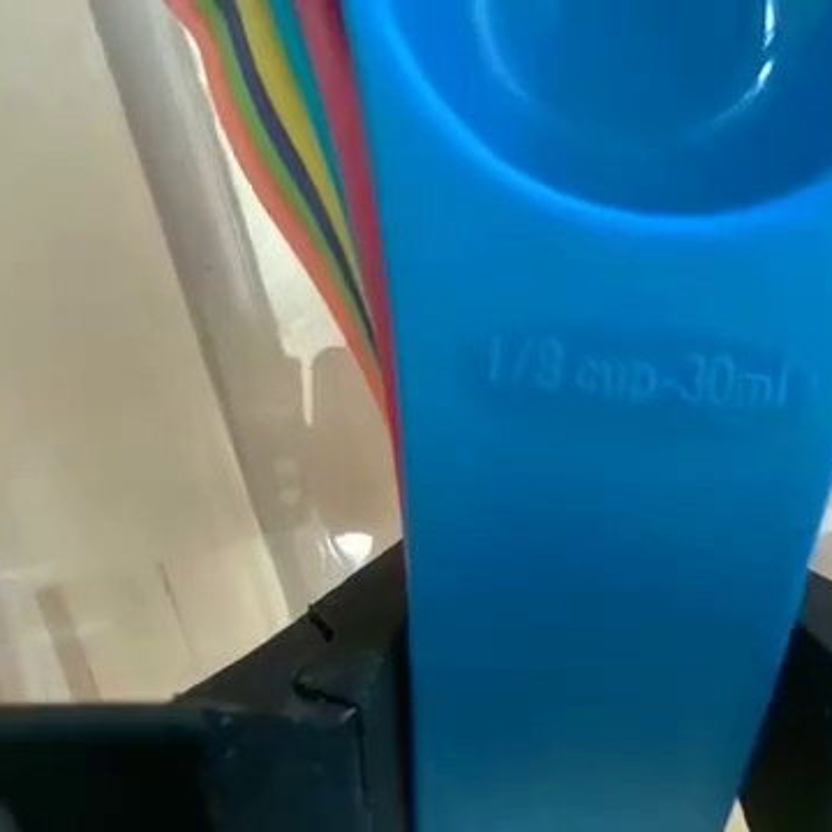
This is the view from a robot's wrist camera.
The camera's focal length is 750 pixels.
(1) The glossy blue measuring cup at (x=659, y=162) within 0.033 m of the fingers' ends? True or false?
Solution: False.
